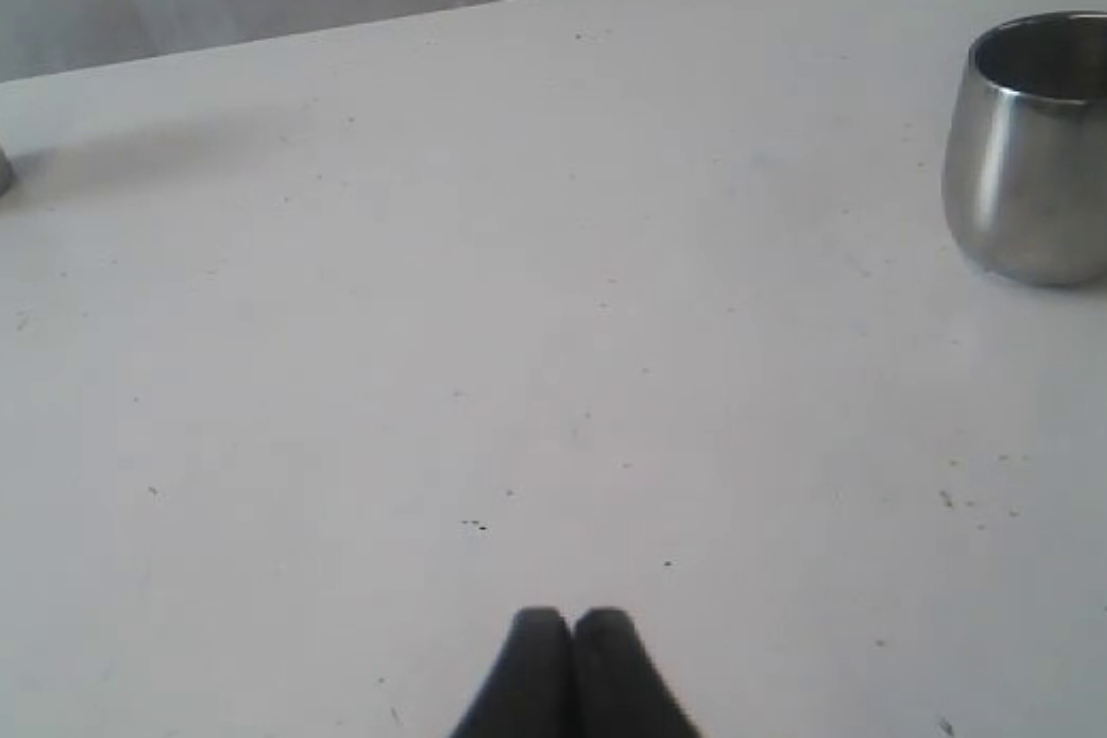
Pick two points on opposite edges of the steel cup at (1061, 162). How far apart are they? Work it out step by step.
True size ≈ 9.7 cm
Opposite edges: (1043, 285), (1085, 14)
Size in pixels = √((1085 - 1043)² + (285 - 14)²) = 274 px
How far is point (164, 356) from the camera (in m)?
0.419
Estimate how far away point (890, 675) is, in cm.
25.9
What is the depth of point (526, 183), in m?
0.492
